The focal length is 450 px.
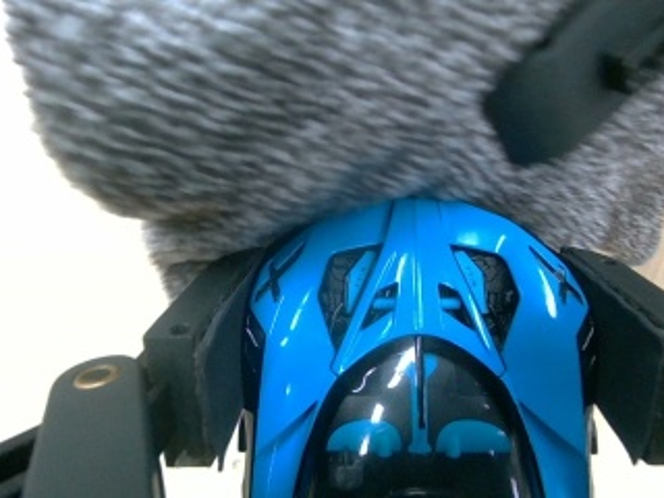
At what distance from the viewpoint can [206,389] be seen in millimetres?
68

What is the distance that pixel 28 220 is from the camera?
19.3cm

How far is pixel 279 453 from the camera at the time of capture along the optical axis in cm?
7.0

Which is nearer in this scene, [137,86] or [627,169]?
[137,86]

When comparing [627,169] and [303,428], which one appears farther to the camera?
[627,169]

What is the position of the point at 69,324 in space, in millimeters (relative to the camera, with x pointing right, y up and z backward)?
(-97, -28, -173)

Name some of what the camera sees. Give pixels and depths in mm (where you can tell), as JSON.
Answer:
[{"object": "grey fuzzy cloth", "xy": [343, 115]}, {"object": "car", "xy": [416, 343], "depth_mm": 71}]

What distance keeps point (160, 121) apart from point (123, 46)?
11 millimetres

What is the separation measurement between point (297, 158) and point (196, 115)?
1.8cm

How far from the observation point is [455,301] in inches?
2.87

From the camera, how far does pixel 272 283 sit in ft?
0.260

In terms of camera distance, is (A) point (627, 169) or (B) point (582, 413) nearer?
(B) point (582, 413)

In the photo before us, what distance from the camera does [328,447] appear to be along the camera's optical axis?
2.69 inches

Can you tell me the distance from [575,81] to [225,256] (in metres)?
0.070

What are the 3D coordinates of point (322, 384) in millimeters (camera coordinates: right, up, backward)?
(-1, -21, -71)

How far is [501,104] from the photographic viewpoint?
0.231 ft

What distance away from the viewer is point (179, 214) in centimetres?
8.5

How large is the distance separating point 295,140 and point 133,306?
0.131m
